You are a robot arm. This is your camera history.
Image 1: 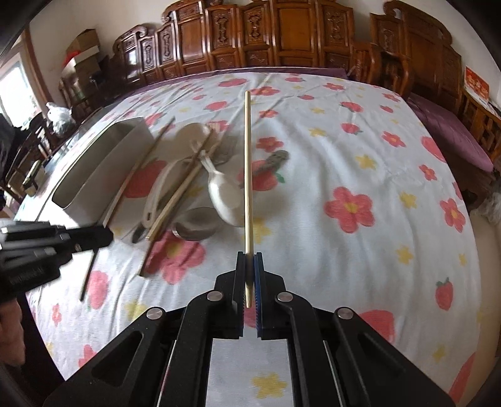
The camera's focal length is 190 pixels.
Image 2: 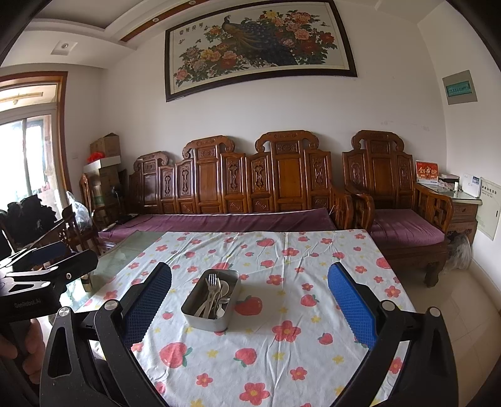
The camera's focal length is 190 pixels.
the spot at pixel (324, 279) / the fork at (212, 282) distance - 359 mm
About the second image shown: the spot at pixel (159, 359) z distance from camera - 320 mm
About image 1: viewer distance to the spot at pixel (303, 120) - 280 mm
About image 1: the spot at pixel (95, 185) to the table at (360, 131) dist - 405 mm
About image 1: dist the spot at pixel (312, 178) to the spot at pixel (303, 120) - 135 mm
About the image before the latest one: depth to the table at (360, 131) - 252 mm
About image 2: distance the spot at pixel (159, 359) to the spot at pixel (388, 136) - 1939 mm
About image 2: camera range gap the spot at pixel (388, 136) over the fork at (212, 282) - 670 mm
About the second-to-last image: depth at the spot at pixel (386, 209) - 169 mm
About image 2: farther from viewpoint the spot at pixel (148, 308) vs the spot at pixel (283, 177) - the spot at pixel (283, 177)
